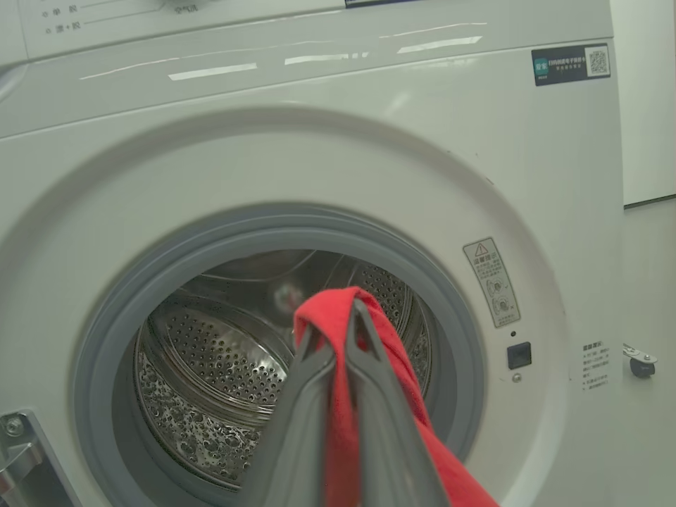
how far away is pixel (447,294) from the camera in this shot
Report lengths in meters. 0.261m from the camera.
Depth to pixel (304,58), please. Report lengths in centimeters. Around 19.8cm.
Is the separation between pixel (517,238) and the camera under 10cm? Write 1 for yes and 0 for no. 0
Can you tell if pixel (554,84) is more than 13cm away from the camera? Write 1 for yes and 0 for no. 1
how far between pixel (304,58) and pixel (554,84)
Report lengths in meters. 0.171m
